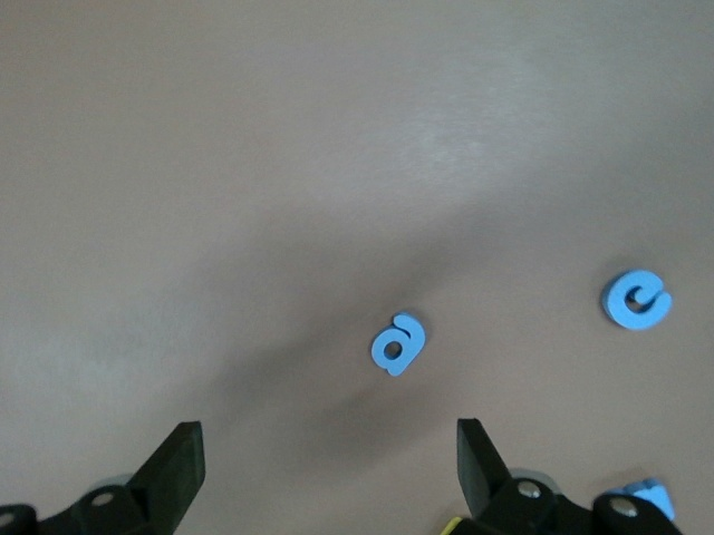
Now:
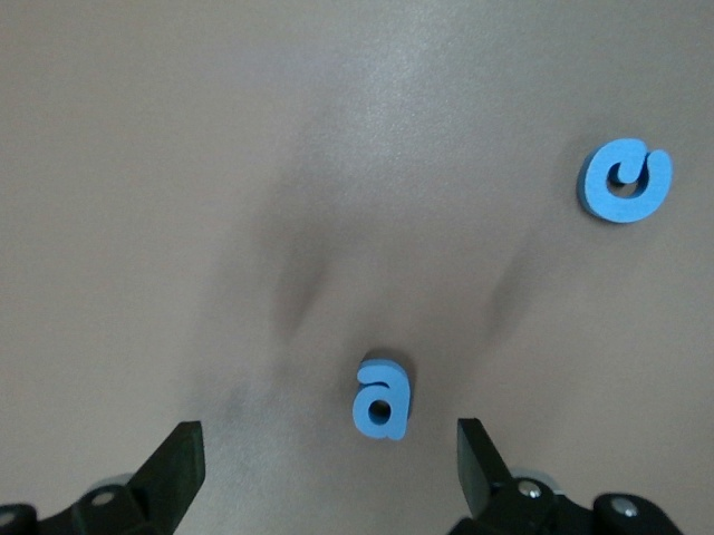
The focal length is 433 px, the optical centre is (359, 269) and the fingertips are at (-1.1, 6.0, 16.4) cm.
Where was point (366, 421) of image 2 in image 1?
[380, 352]
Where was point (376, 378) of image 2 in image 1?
[403, 325]
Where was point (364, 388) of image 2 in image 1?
[390, 329]
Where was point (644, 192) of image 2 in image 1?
[647, 312]
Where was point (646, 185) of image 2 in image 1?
[650, 309]
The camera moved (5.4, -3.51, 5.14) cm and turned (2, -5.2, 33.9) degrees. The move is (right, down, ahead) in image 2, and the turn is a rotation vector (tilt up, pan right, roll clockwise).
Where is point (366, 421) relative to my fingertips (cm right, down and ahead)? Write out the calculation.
In image 1: (380, 352)
Lens distortion: small
Without the rotation = (380, 352) rotated by (-2, 5.2, -33.9) degrees = (466, 330)
Parallax in x = 466 - 366 = 100 px
Pixels from centre = 466 - 359 = 107 px
Depth = (focal length * move right - pixels from centre * move ahead) / parallax = (433 * 5.4 - 107 * 5.14) / 100 = (2338.2 - 549.98) / 100 = 1788.22 / 100 = 17.9 cm
Right of the camera = (x - centre x) * depth / focal length = (366 - 359) * 17.9 / 433 = 0.3 cm
Down from the camera = (y - centre y) * depth / focal length = (421 - 269) * 17.9 / 433 = 6.3 cm
From the fingertips = (right, down, depth) - fingertips = (0.3, 6.3, 17.9) - (-1.1, 6.0, 16.4) = (1.4, 0.3, 1.5) cm
Between the fingers? maybe
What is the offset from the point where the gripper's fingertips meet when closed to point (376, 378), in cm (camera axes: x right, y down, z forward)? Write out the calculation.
In image 1: (403, 325)
Lens distortion: small
Without the rotation = (403, 325) rotated by (-2, 5.2, -33.9) degrees = (470, 294)
Parallax in x = 470 - 376 = 94 px
Pixels from centre = 470 - 359 = 111 px
Depth = (focal length * move right - pixels from centre * move ahead) / parallax = (433 * 5.4 - 111 * 5.14) / 94 = (2338.2 - 570.54) / 94 = 1767.66 / 94 = 18.8 cm
Right of the camera = (x - centre x) * depth / focal length = (376 - 359) * 18.8 / 433 = 0.7 cm
Down from the camera = (y - centre y) * depth / focal length = (378 - 269) * 18.8 / 433 = 4.7 cm
From the fingertips = (right, down, depth) - fingertips = (0.7, 4.7, 18.8) - (-1.1, 6.0, 16.4) = (1.8, -1.3, 2.4) cm
Between the fingers? no
